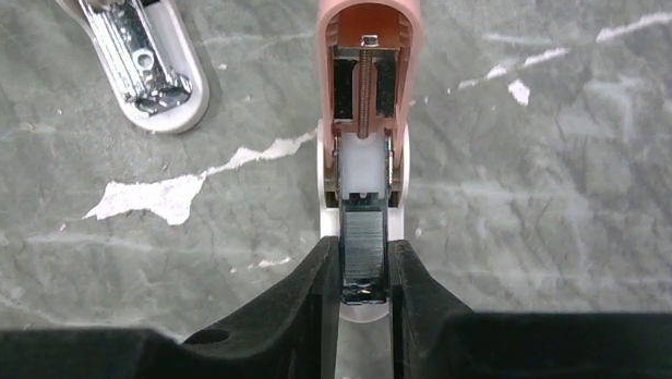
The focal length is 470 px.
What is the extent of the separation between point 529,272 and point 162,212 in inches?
5.05

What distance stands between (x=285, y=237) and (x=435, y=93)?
2.82 inches

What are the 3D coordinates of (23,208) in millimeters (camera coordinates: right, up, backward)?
(-102, -6, -166)

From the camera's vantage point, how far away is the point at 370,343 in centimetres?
16.4

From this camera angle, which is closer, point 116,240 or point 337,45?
point 337,45

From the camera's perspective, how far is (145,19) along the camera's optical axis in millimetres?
145

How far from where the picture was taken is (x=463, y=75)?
0.160 m

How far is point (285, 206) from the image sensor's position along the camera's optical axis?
0.163 meters

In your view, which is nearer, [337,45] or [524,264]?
[337,45]

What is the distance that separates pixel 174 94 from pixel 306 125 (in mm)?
42

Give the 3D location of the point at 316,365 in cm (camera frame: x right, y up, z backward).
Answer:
(-0.3, -3.1, -8.3)

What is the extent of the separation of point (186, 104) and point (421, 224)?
3.41 inches

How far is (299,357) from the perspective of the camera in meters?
0.069

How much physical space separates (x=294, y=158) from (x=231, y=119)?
2.4 cm

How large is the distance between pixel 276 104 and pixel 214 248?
2.09 inches

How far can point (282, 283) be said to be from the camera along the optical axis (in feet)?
0.343

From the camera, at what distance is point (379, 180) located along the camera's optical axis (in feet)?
0.474

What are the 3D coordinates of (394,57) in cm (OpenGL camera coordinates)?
(1.4, 3.2, -11.4)

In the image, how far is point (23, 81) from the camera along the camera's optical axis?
0.540ft

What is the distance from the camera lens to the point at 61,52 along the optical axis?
0.538 feet
